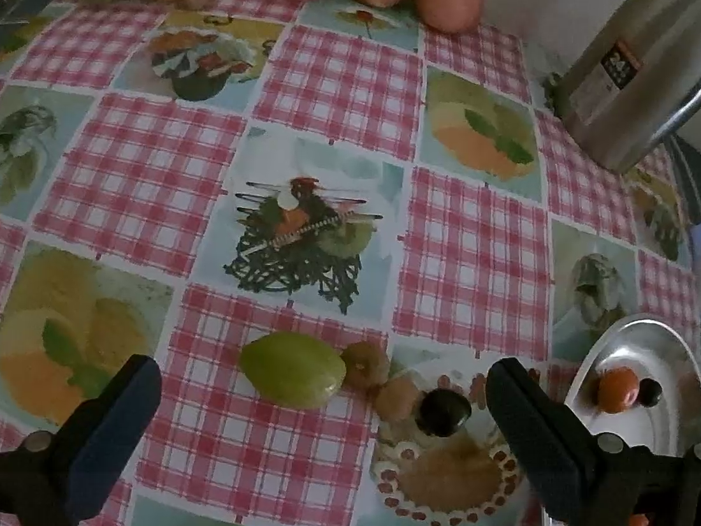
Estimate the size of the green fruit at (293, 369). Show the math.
Actual span: about 5.2 cm
Endpoints: (239, 356), (341, 382)
Span in the image = sqrt((341 - 239)^2 + (382 - 356)^2) = 105 px
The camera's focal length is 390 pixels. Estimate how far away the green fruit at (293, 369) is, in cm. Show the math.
Depth = focal length * actual span / span in the image = 390 * 5.2 / 105 = 19.3 cm
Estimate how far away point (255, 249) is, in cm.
23.1
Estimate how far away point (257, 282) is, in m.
0.224
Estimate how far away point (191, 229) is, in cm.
23.0
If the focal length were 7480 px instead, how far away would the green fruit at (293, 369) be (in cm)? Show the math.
Depth = focal length * actual span / span in the image = 7480 * 5.2 / 105 = 370.4 cm
